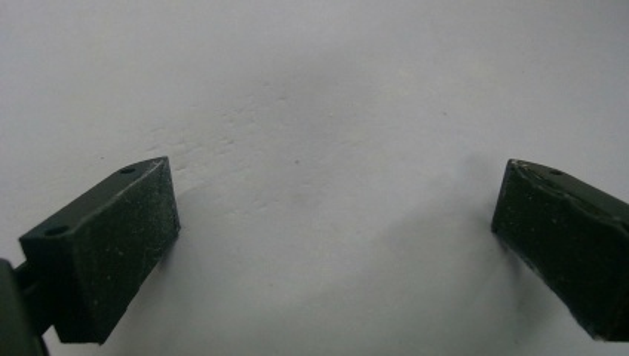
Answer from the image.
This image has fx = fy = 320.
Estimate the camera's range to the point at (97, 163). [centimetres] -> 10.4 centimetres.
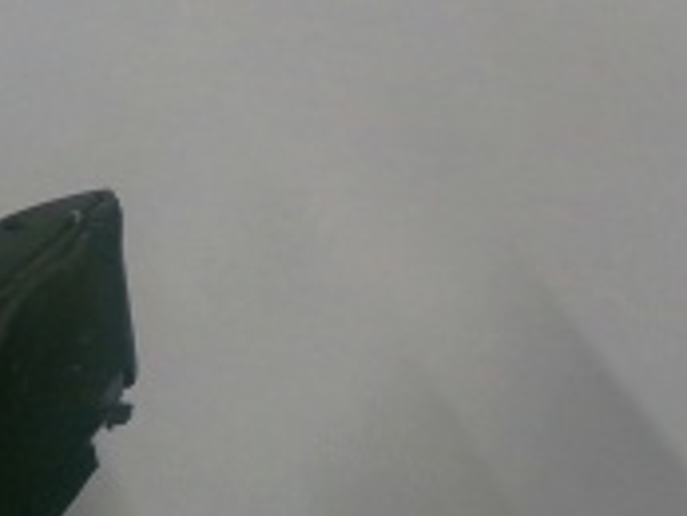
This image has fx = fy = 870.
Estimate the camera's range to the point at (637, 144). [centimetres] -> 16.3 centimetres.
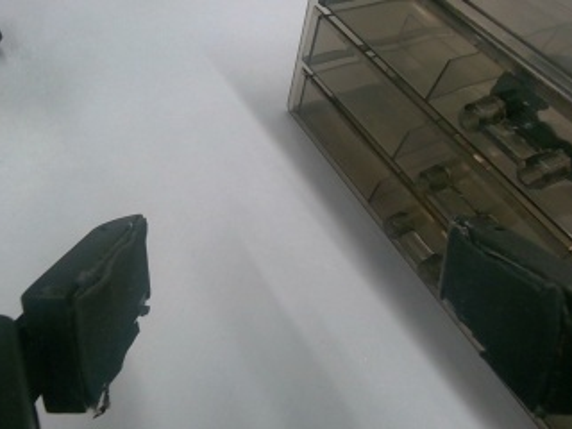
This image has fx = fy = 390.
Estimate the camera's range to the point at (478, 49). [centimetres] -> 13.1 centimetres.
